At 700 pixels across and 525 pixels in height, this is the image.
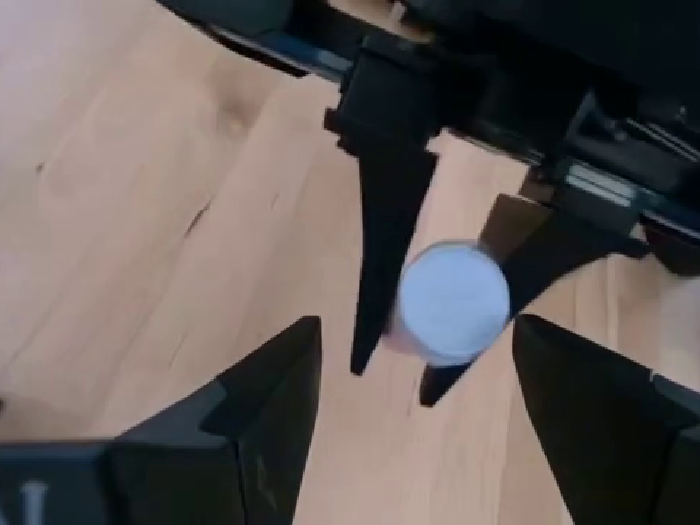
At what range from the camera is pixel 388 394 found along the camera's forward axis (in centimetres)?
29.7

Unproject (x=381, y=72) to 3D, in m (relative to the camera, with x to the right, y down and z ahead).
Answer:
(0.008, -0.046, 0.113)

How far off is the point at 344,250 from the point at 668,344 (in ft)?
0.994

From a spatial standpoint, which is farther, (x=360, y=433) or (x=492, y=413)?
(x=492, y=413)

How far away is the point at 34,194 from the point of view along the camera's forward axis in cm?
27.6

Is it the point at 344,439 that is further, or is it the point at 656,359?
the point at 656,359

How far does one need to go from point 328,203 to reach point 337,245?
3.3 centimetres

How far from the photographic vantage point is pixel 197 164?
1.039ft

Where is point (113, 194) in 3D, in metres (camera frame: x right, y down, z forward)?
(-0.140, -0.040, 0.291)

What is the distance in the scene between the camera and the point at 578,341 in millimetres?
92

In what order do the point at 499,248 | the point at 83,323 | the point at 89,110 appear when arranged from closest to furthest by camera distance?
the point at 499,248 → the point at 83,323 → the point at 89,110

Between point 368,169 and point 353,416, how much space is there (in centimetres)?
20.2

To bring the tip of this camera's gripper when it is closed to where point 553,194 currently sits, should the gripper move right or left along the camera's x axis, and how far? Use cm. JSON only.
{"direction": "right", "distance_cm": 3.5}

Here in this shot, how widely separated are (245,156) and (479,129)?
0.235m

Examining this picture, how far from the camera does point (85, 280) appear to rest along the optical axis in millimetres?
267

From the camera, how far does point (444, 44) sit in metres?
0.115

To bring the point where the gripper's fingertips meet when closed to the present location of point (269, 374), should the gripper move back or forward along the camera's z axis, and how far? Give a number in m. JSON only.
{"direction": "back", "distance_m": 0.029}

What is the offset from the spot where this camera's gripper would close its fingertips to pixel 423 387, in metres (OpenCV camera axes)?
(0.005, 0.020, 0.039)

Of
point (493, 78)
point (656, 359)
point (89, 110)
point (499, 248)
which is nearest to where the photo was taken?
point (493, 78)

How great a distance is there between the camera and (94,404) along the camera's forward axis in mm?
246

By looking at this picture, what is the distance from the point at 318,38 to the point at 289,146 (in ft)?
0.752

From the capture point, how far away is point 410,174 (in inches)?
4.68

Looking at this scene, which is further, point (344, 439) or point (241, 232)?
point (241, 232)

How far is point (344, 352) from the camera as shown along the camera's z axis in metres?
0.299

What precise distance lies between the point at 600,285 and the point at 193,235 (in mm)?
329

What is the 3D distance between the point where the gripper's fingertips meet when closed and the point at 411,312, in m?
0.008

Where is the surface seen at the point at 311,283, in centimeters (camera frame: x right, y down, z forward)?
(-2.5, 1.4, 31.0)
